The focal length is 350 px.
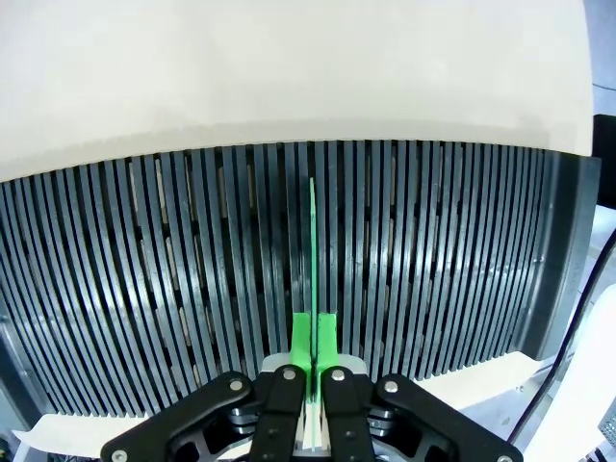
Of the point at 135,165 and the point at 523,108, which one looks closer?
the point at 135,165

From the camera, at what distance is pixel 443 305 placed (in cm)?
22.5

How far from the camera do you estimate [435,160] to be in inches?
7.51

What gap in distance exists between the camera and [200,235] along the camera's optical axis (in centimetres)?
17.8

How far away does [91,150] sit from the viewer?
170 millimetres

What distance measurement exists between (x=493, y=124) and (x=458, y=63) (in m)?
0.05

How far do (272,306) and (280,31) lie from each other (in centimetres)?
16.1

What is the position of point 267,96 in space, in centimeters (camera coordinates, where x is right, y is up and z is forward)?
(-2.3, 8.1, 18.2)

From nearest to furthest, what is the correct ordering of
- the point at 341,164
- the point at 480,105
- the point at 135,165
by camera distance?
the point at 135,165, the point at 341,164, the point at 480,105

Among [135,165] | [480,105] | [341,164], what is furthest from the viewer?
[480,105]

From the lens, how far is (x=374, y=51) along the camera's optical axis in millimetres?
184

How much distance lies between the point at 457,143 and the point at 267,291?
0.14m

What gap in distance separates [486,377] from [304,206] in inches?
10.69

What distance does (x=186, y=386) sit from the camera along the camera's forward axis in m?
0.21

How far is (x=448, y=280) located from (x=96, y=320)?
0.23 metres

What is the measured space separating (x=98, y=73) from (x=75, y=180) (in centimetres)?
6.4

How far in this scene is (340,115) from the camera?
0.19 meters

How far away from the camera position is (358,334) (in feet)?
0.72

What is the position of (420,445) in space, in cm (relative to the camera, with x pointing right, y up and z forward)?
(3.2, -5.9, 8.3)

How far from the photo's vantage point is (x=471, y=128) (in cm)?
21.2

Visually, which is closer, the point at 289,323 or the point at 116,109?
the point at 116,109

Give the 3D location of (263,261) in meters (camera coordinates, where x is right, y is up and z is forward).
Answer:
(-0.025, -0.012, 0.191)

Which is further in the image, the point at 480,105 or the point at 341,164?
the point at 480,105
